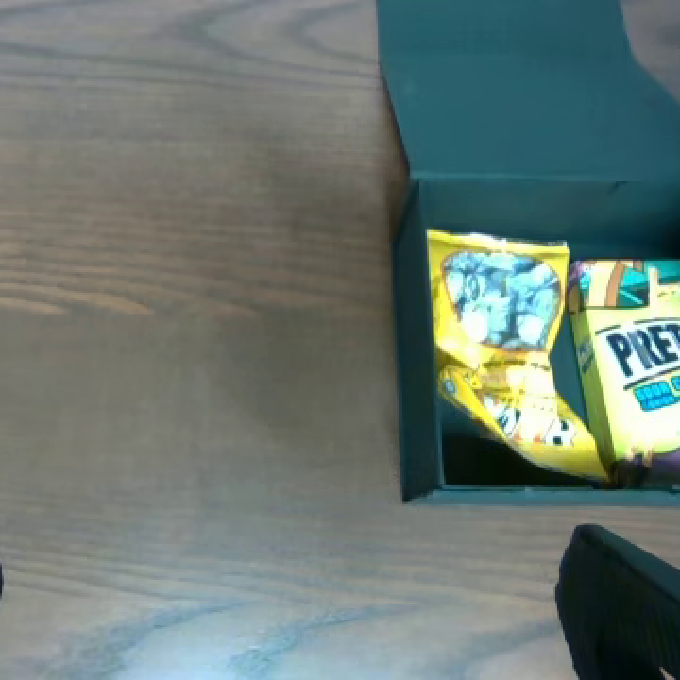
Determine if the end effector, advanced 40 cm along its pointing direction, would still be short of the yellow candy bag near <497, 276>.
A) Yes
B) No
B)
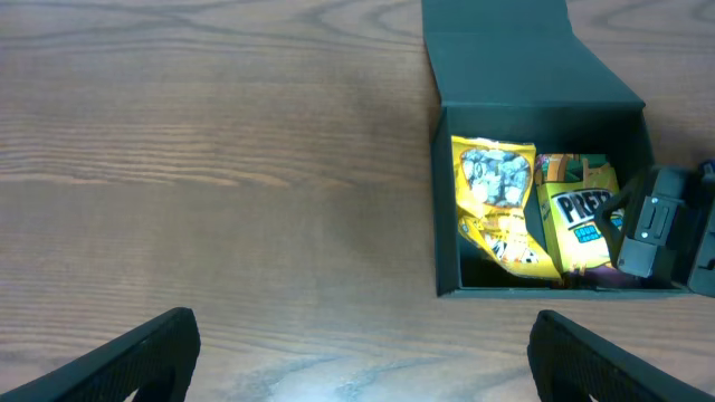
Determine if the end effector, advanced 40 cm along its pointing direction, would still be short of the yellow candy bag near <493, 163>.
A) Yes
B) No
B)
